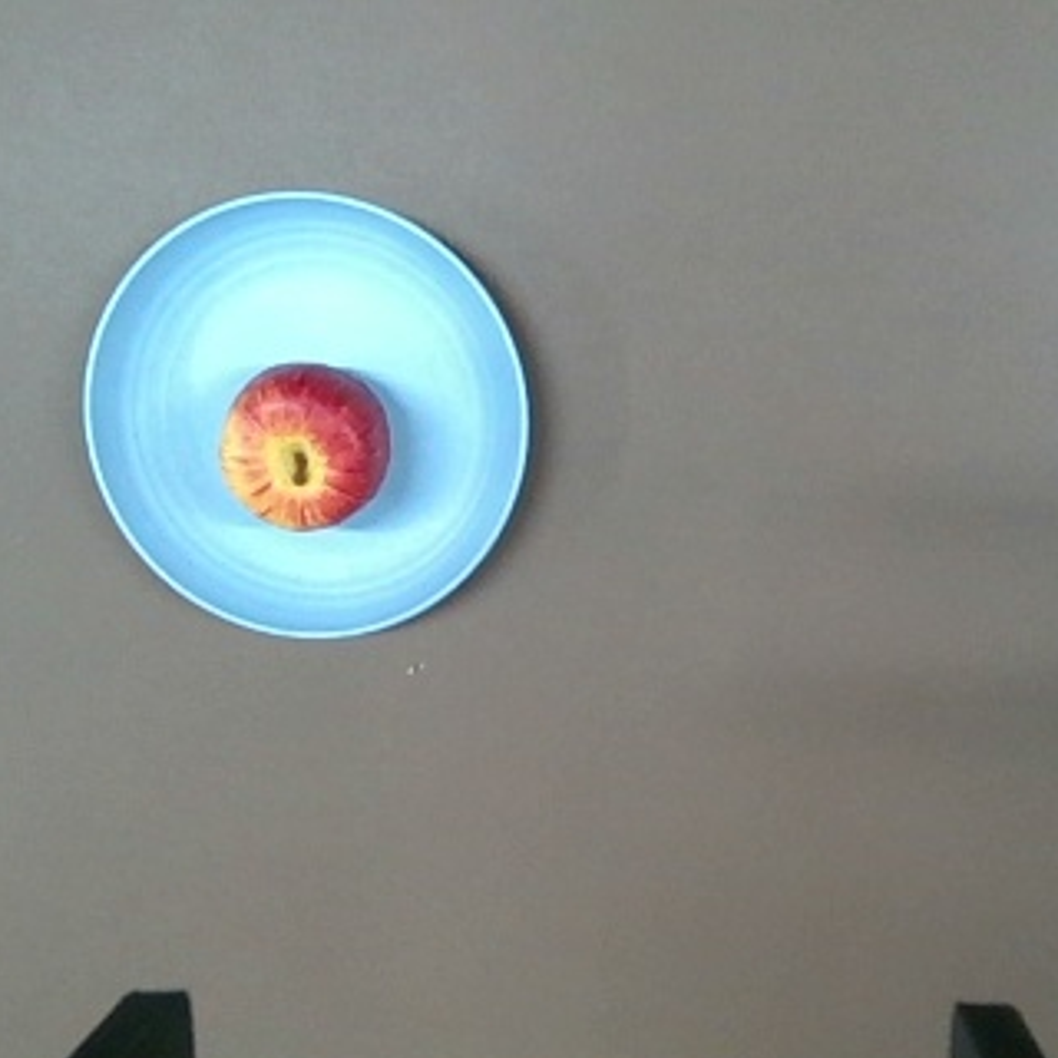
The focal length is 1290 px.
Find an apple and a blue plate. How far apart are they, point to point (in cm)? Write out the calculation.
Apple: at (302, 444), depth ≈ 53.3 cm
Blue plate: at (282, 279), depth ≈ 57.6 cm
Gap across the image ≈ 8.2 cm
Depth gap = 57.6 - 53.3 = 4.3 cm
Distance = √(gap across the image² + depth gap²) = √(8.2² + 4.3²) = 9.3 cm
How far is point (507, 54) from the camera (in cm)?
56.2
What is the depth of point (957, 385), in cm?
59.3
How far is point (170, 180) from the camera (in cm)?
57.2
